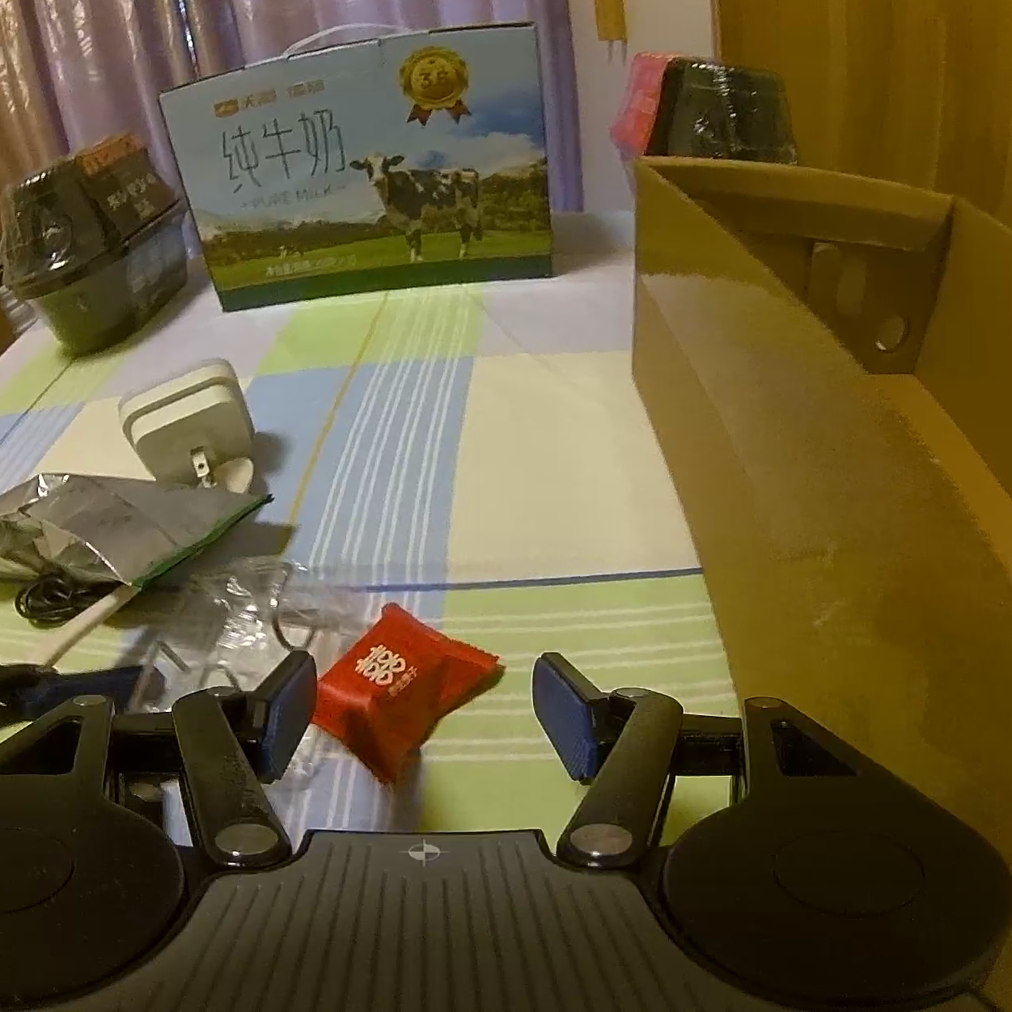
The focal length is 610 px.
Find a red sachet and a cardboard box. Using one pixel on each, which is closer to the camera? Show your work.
Red sachet: pixel (382, 700), depth ≈ 18.1 cm
Cardboard box: pixel (386, 163), depth ≈ 37.0 cm
Depths: 18.1 < 37.0
Closer: red sachet
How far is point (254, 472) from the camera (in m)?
0.310
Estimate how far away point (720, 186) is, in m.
0.234
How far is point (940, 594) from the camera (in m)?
0.073
